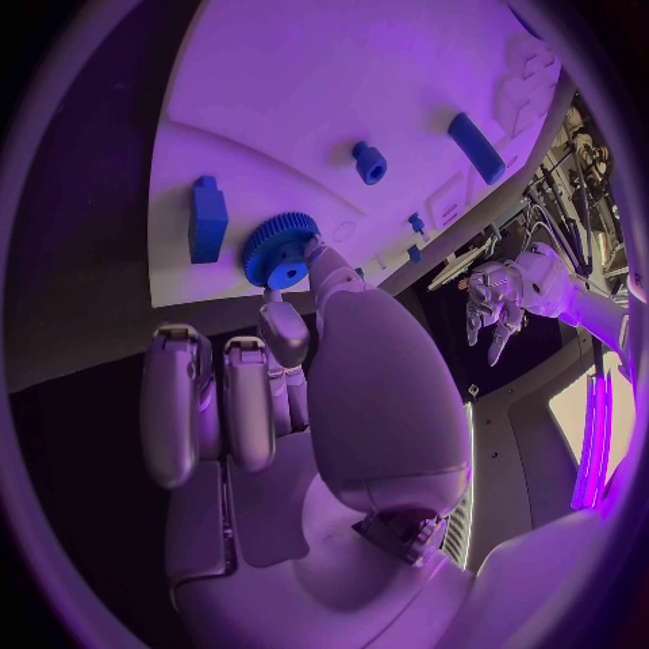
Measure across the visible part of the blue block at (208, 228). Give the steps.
Actual span ≈ 3.1 cm
Edges: (208, 176), (208, 262)
Span in pixels = 262 - 176 = 86 px
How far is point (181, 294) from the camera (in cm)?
11.5
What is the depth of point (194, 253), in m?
0.062
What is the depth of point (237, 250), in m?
0.111
